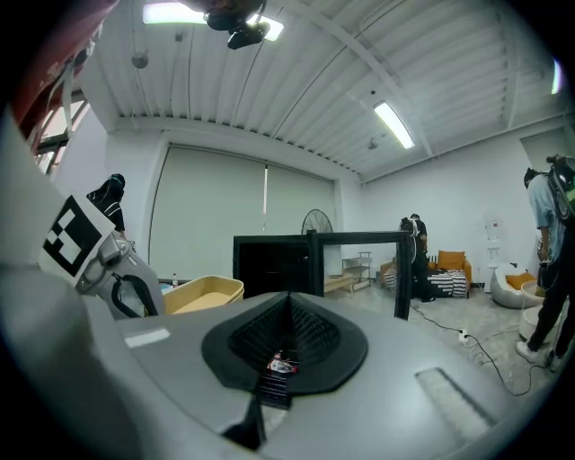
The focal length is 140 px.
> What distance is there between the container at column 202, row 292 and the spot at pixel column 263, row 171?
distance from the container at column 202, row 292 to the spot at pixel column 263, row 171 is roughly 2.44 m
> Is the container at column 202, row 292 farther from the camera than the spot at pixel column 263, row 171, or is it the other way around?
Between the container at column 202, row 292 and the spot at pixel column 263, row 171, the one lying at greater depth is the spot at pixel column 263, row 171.
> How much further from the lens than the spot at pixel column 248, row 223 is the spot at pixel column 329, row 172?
The spot at pixel column 329, row 172 sits deeper in the scene than the spot at pixel column 248, row 223, by 0.70 m.
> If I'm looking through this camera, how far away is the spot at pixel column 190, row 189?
The spot at pixel column 190, row 189 sits 1.75 m from the camera.
